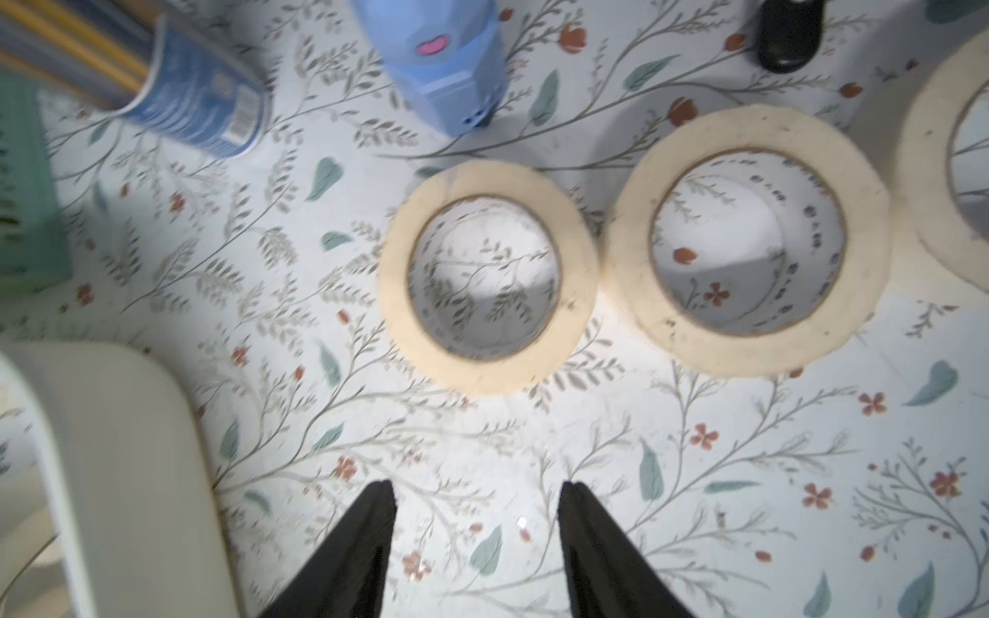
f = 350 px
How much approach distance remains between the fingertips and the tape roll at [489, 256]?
0.144 meters

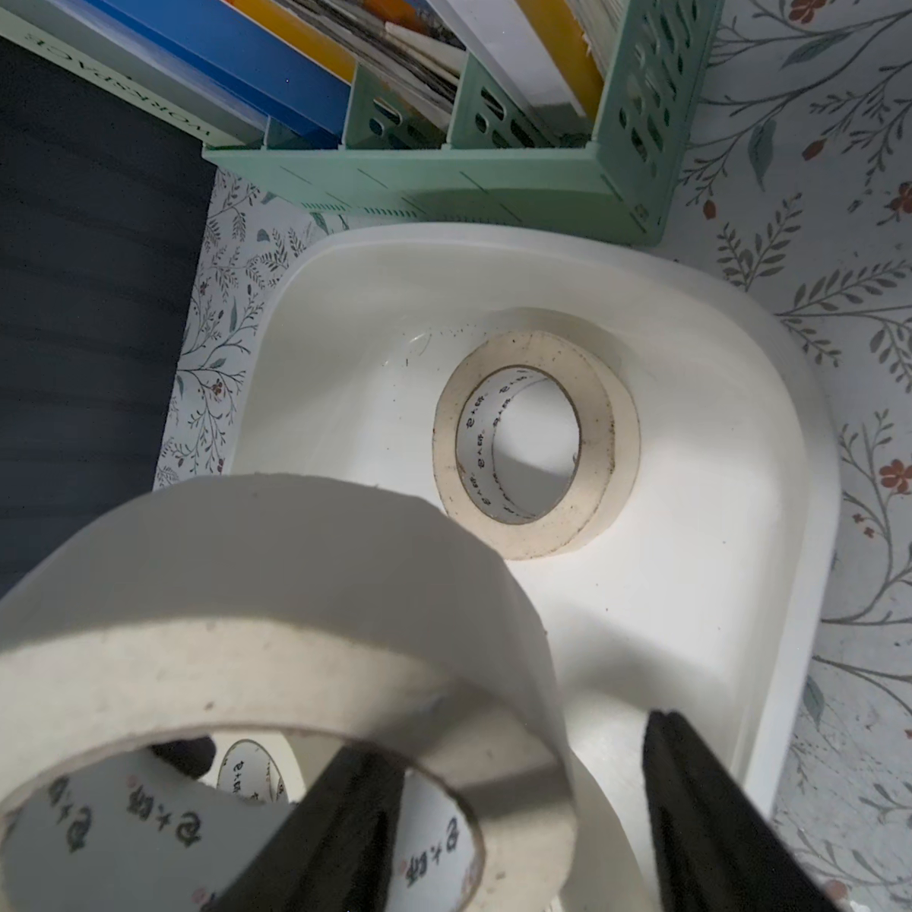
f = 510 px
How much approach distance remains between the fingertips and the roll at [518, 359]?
0.210 meters

